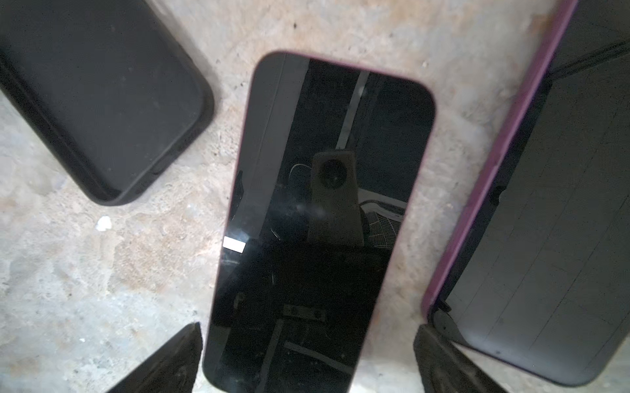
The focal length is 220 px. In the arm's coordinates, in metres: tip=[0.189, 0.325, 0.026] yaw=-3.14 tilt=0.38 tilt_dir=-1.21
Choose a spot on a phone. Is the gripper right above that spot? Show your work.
Phone: pixel (321, 220)
Spot straight below the gripper: (303, 326)
Offset right in the picture ≈ 0.008 m
Offset up in the picture ≈ 0.046 m
Picture right, in the arm's axes = (cos(yaw), sin(yaw)) = (cos(-3.14), sin(-3.14)) = (-1.000, -0.002)
Picture up, in the arm's axes = (-sin(yaw), cos(yaw)) = (0.002, -1.000)
Move = offset right × picture right + offset up × picture up = 0.008 × (-1.000, -0.002) + 0.046 × (0.002, -1.000) = (-0.008, -0.046) m
Goal = tip + move = (0.189, 0.325) + (-0.008, -0.046) = (0.181, 0.279) m
Distance to move = √((-0.008)² + (-0.046)²) = 0.047 m
Lined up (within 0.02 m)? 0.047 ≥ 0.02, so no
